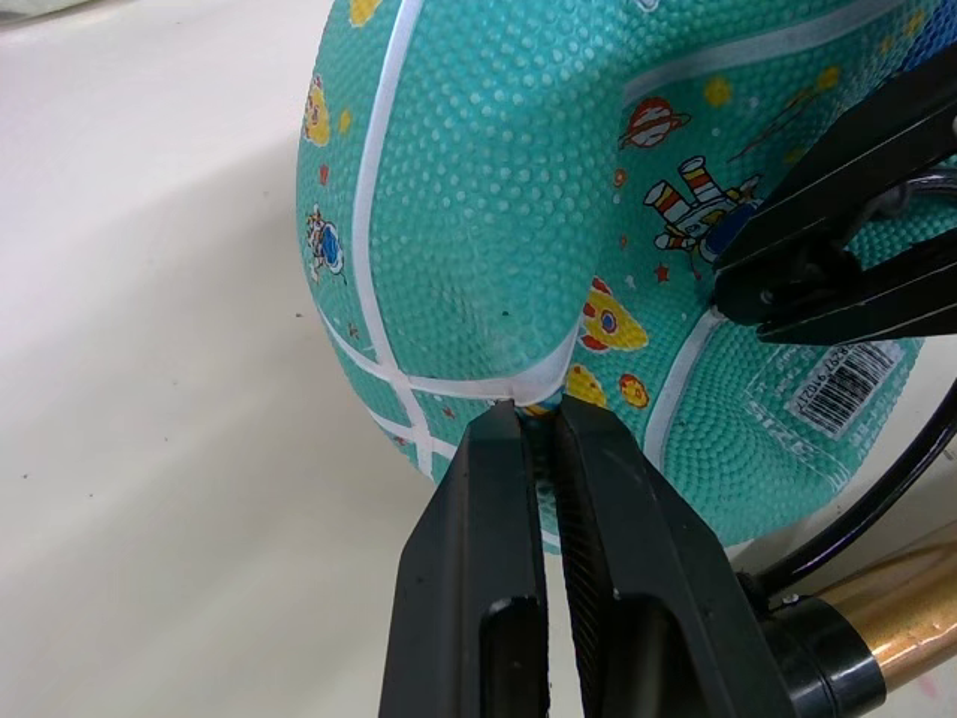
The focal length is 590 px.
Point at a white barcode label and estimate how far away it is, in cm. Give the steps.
Position in the image: (848, 374)
Endpoints: (821, 361), (869, 398)
Apparent size = √((869 − 821)² + (398 − 361)²) = 61 px
Real size ≈ 1.4 cm
Distance = focal length × real size / apparent size = 590 × 1.4 / 61 = 13.5 cm
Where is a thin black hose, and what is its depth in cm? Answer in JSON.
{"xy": [805, 560], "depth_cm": 18.5}
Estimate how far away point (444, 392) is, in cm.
10.1
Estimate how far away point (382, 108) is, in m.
0.086
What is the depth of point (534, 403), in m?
0.087
